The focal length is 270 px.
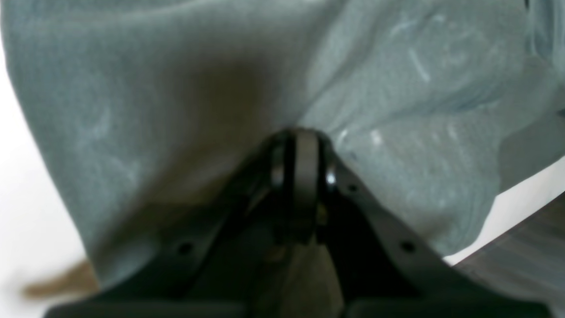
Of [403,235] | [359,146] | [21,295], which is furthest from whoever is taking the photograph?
[359,146]

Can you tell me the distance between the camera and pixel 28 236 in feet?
0.288

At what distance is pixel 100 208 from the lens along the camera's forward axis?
0.299ft

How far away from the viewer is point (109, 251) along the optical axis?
96mm

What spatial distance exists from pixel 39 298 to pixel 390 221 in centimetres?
12.0

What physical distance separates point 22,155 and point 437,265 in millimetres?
115

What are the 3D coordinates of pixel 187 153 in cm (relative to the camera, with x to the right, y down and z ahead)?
(-3.4, -0.2, 10.0)

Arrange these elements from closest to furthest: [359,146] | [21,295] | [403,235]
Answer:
1. [403,235]
2. [21,295]
3. [359,146]

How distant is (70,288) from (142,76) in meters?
0.079

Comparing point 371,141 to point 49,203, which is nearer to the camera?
point 49,203

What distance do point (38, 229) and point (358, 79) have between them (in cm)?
13.1

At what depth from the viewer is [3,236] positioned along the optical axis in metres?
0.085

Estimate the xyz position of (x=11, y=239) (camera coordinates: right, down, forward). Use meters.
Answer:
(-0.084, 0.025, 0.086)

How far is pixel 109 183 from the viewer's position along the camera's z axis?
0.090 metres

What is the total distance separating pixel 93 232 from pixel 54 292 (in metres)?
0.027

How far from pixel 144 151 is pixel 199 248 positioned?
4.5 centimetres

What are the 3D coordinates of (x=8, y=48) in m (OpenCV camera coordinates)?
(-0.069, -0.028, 0.071)

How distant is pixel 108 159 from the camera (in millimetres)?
88

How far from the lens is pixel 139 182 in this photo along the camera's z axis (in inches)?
3.73

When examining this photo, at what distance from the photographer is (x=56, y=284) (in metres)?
0.095

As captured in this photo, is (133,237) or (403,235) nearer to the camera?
(403,235)

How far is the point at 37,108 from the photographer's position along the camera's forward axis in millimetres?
76
